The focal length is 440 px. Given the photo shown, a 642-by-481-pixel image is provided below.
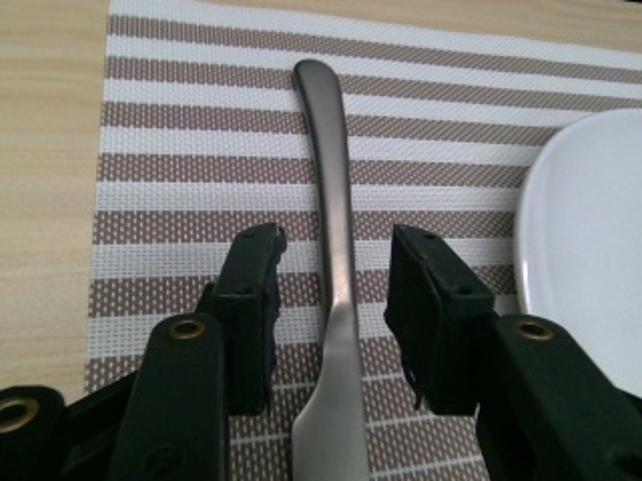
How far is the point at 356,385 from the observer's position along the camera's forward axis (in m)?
0.127

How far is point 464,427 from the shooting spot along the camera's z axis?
0.428 feet

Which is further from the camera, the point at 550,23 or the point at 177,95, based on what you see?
the point at 550,23

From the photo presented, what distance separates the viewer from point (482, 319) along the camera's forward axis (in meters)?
0.076

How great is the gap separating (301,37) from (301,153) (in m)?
0.065

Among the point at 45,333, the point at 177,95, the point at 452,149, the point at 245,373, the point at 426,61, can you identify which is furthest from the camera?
the point at 426,61

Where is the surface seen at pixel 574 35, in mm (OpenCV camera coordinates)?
(142, -116, 250)

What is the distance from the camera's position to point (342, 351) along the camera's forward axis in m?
0.130

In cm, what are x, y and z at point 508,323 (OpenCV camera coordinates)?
(3.1, 1.4, 7.3)

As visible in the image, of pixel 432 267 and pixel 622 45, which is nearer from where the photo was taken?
pixel 432 267

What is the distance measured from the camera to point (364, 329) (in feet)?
0.448

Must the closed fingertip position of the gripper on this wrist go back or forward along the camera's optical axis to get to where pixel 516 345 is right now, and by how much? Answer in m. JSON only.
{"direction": "back", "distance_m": 0.047}

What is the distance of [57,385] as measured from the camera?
0.355 ft

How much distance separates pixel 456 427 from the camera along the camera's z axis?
130 millimetres

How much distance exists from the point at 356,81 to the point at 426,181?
0.179 ft

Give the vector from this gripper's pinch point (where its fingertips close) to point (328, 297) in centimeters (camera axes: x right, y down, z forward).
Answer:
(-0.2, 1.0, 2.3)

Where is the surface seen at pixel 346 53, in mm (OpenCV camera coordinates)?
(11, -83, 194)

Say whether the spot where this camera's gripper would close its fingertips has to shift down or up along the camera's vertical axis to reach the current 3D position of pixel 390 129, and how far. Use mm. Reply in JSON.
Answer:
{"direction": "up", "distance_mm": 53}

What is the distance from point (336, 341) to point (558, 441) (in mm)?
84

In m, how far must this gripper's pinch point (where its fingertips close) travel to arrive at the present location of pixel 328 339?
0.028

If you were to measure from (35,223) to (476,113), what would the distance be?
17.8 cm

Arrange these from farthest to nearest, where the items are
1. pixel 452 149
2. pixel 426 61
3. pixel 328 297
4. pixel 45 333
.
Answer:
pixel 426 61 > pixel 452 149 > pixel 328 297 > pixel 45 333

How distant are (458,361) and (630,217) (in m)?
0.149

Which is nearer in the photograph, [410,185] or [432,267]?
[432,267]

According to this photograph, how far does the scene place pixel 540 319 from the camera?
74 millimetres

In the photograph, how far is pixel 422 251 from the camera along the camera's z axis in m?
0.091
